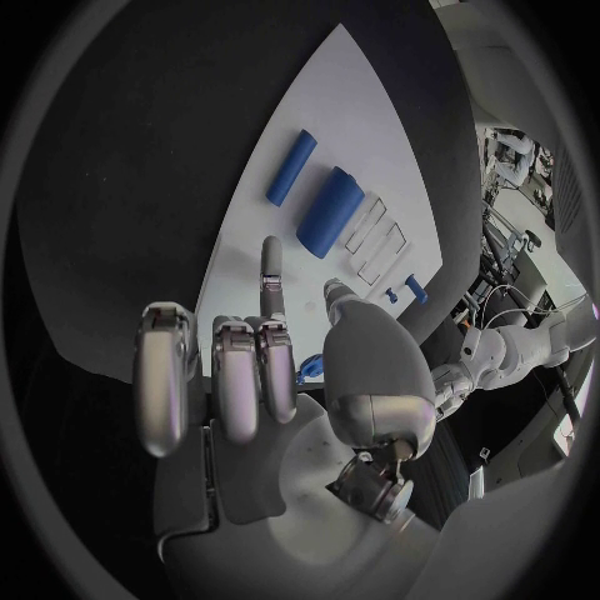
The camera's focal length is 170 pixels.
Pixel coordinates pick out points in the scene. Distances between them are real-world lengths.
<question>What's the as-the-crow-flies distance from pixel (373, 230) to pixel (398, 155)? A rough figure will do.</question>
<answer>7 cm.</answer>
<question>What's the as-the-crow-flies distance from pixel (245, 151) to pixel (281, 140)? A rough figure will do.</question>
<answer>3 cm.</answer>
<question>What's the as-the-crow-flies distance from pixel (253, 259) to pixel (369, 243)? A rough figure will do.</question>
<answer>12 cm.</answer>
<question>I'd like the distance from the camera to pixel (251, 256). A rough figure will do.</question>
<answer>15 cm.</answer>
